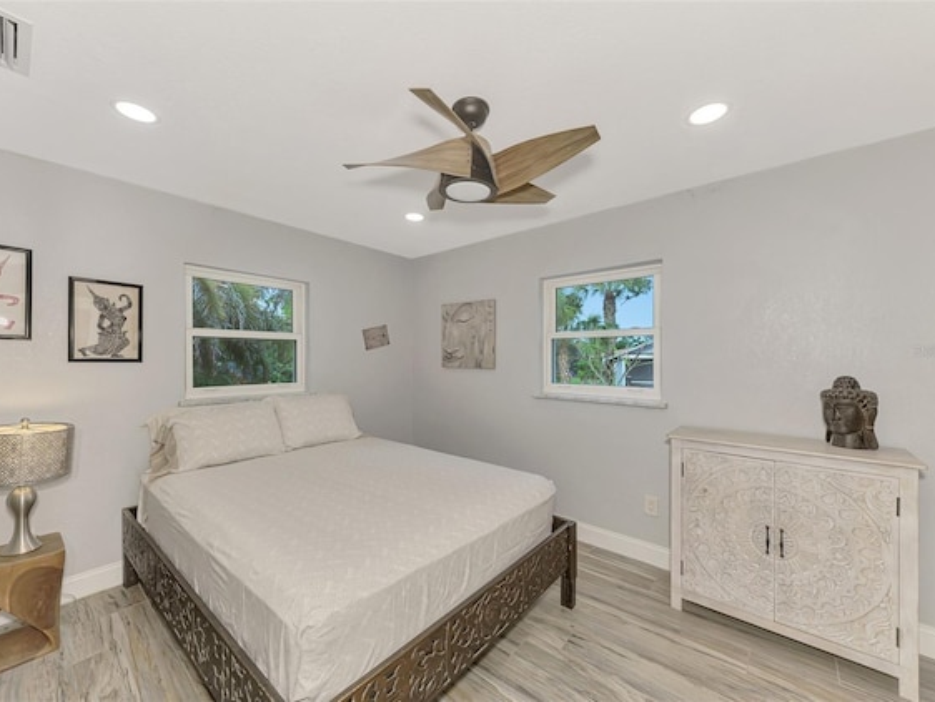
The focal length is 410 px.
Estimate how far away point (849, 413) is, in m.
1.875
